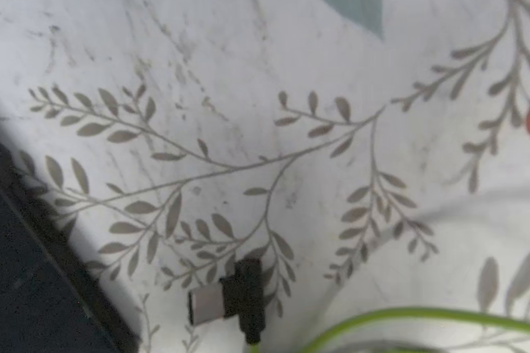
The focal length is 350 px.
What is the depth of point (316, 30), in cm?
8.5
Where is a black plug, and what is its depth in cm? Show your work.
Position in the image: (231, 297)
Edges: (188, 305), (263, 301)
Span in pixels = √((263 − 188)² + (305 − 301)²) = 75 px
Actual span ≈ 2.0 cm
Depth = focal length × actual span ÷ span in pixels = 350 × 2.0 ÷ 75 = 9.3 cm
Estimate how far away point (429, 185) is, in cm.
8.7
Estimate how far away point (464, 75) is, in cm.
8.3
